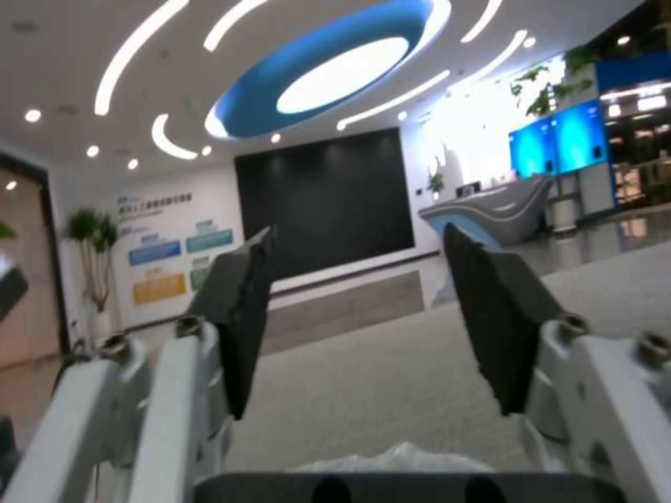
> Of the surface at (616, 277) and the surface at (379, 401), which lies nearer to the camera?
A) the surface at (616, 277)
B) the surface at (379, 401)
B)
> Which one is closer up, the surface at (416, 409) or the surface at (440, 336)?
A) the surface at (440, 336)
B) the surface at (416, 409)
B)
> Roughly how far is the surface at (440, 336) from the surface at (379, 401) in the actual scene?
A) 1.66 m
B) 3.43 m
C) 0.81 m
C)
